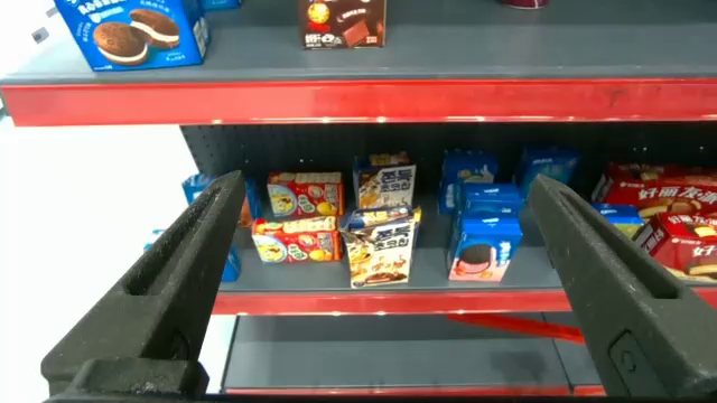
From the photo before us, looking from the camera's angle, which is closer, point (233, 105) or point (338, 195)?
point (233, 105)

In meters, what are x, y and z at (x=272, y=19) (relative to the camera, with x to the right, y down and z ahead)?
(-0.103, -0.238, 0.475)

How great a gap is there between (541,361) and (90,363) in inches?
44.55

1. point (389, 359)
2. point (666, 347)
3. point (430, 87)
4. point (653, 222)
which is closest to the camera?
point (666, 347)

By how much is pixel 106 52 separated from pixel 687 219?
2.896 ft

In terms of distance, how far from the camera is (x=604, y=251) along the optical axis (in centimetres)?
9.0

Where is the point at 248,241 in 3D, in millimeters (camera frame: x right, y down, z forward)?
(-215, 70, 763)

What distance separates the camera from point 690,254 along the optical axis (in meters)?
0.643

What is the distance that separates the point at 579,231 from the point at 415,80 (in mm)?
294

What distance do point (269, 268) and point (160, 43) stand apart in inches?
17.79

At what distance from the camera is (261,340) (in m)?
1.027

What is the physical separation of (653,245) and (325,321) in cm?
77.5

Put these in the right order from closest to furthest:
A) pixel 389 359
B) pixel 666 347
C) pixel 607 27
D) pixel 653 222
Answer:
pixel 666 347 < pixel 607 27 < pixel 653 222 < pixel 389 359

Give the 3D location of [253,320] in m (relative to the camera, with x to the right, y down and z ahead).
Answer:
(-0.284, 0.323, 1.062)

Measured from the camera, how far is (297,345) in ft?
3.344

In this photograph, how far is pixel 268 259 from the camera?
71.2cm

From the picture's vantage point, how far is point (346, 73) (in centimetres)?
36.4

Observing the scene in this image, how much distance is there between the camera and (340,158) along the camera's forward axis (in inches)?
32.39

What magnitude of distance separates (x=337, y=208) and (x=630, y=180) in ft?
1.856

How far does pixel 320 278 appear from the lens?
2.307ft

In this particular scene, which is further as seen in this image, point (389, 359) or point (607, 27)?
point (389, 359)

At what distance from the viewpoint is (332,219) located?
26.57 inches
